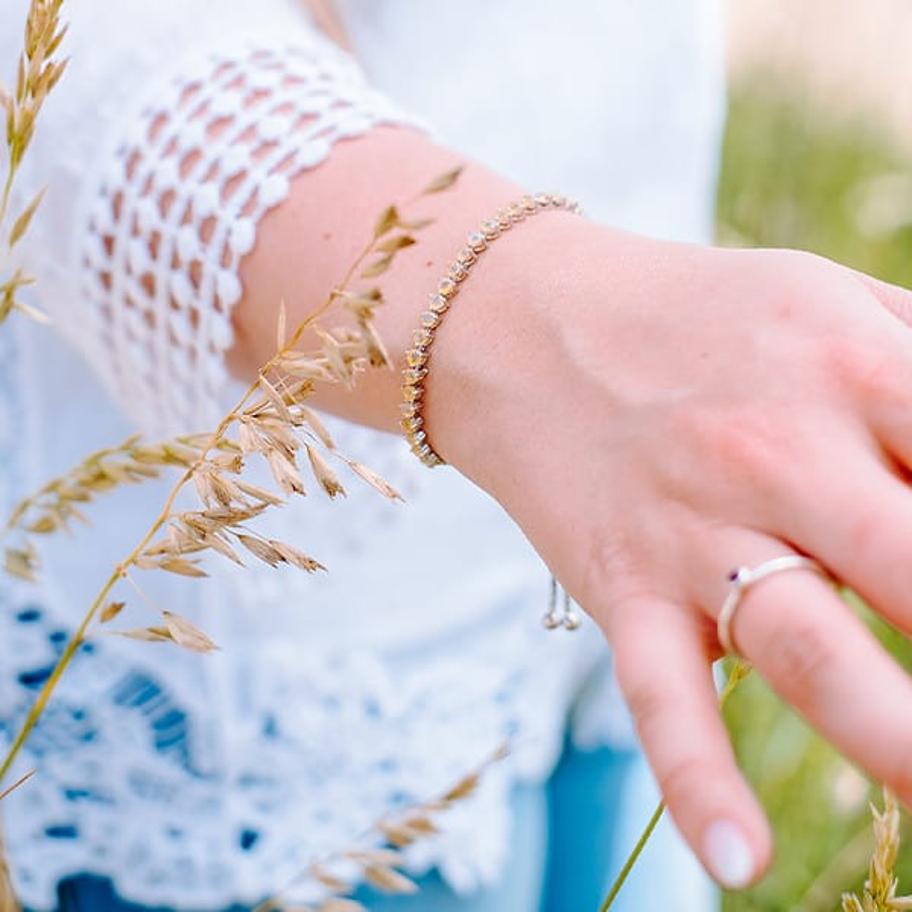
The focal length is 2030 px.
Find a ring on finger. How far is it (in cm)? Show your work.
Position in the image: (748, 581)
Edge pixels: (716, 623), (803, 555)
Size in the image = √((803 − 716)² + (623 − 555)²) = 110 px
Actual size ≈ 1.9 cm
Depth = focal length × actual size ÷ size in the image = 2030 × 1.9 ÷ 110 = 35.1 cm
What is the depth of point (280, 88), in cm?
49.4
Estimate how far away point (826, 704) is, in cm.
34.2
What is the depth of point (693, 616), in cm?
35.9
